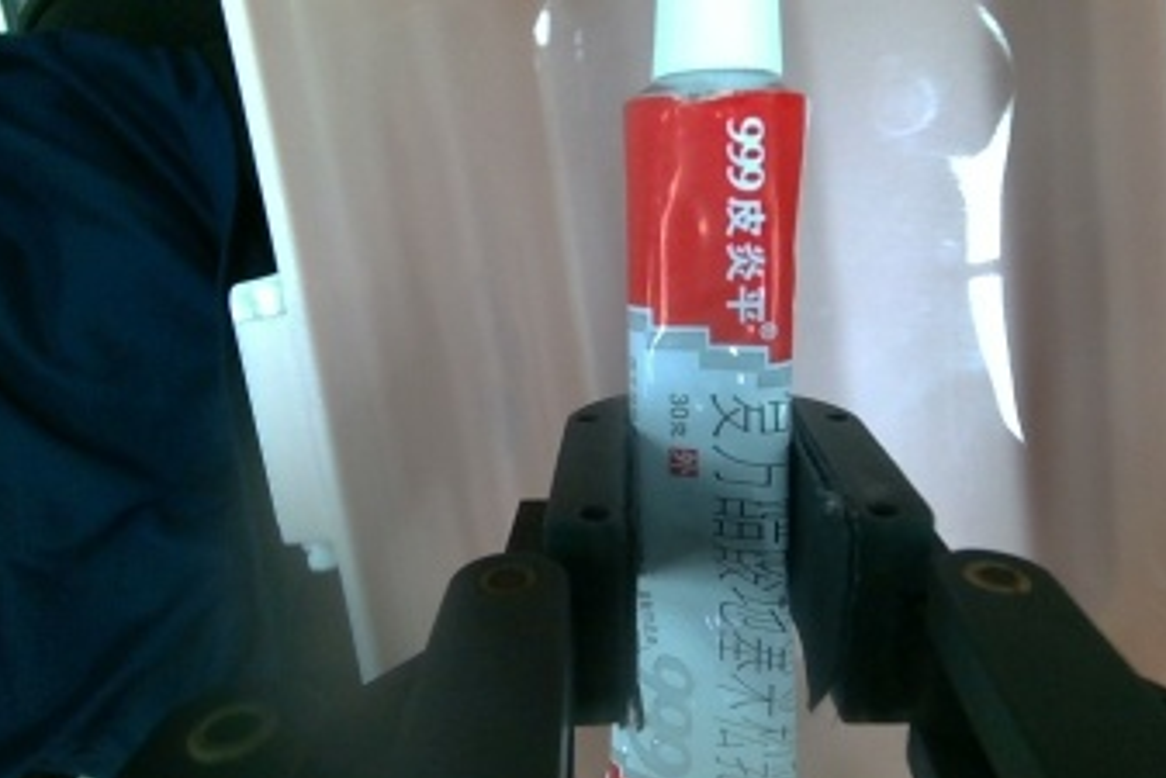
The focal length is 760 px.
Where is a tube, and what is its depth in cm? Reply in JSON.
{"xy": [704, 755], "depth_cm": 9.9}
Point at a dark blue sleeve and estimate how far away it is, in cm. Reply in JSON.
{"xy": [81, 537], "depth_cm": 27.9}
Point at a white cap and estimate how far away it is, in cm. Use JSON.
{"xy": [717, 46], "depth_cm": 8.8}
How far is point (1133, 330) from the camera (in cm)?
19.8
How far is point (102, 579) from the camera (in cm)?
28.6
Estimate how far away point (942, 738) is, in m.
0.07
